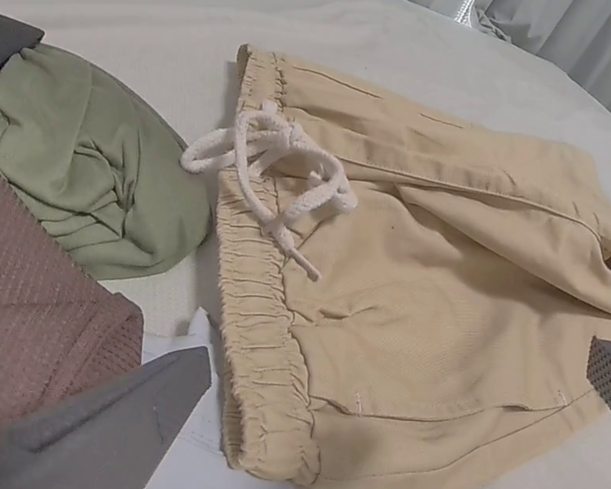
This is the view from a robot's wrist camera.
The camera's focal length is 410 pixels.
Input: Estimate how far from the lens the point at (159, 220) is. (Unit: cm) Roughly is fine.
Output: 18
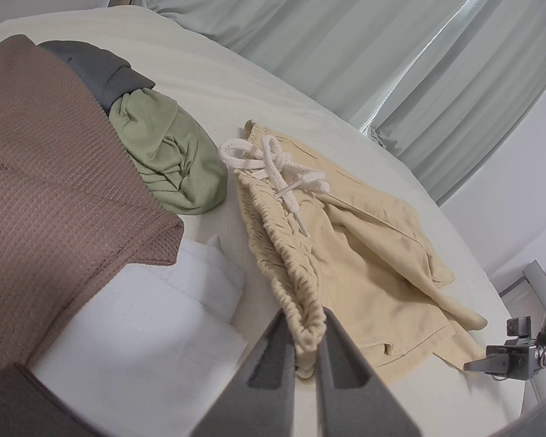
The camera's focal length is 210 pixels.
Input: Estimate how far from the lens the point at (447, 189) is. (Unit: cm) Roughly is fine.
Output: 159
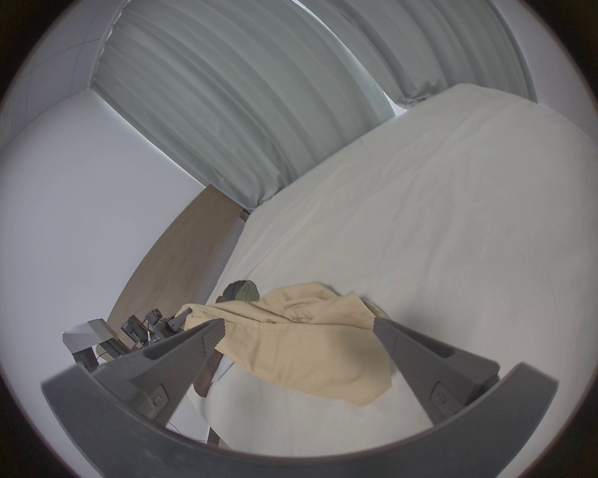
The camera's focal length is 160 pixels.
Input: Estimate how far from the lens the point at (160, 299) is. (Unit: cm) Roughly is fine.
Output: 73
